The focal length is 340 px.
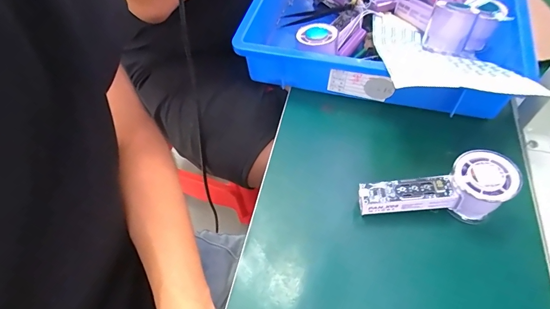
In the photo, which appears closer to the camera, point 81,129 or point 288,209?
point 81,129

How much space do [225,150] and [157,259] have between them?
0.267 metres

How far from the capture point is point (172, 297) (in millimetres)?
294

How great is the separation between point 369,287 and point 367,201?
0.432ft

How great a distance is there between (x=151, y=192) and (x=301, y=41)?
0.279 meters

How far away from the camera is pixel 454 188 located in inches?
13.29

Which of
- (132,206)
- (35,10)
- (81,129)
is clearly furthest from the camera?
(132,206)

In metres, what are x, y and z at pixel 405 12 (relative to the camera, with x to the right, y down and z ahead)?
(0.213, -0.232, 0.553)

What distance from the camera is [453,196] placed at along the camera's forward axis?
1.115 feet

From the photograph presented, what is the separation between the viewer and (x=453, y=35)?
0.471 meters

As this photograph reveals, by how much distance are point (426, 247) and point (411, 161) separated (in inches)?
4.29

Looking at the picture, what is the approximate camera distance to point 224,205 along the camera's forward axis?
3.601 ft

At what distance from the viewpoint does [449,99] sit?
0.421 m

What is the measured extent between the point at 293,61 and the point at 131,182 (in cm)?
24.3

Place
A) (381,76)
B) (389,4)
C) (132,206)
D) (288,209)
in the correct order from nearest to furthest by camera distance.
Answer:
(132,206) < (381,76) < (288,209) < (389,4)

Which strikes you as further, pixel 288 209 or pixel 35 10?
pixel 288 209

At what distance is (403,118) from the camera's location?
0.458 m

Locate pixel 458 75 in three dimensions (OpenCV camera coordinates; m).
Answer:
(0.234, -0.101, 0.432)

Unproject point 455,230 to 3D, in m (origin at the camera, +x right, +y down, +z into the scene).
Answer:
(0.195, 0.082, 0.367)

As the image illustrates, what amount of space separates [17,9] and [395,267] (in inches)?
16.44

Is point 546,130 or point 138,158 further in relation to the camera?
point 546,130

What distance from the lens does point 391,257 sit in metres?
0.407

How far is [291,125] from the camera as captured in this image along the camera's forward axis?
48.4 centimetres
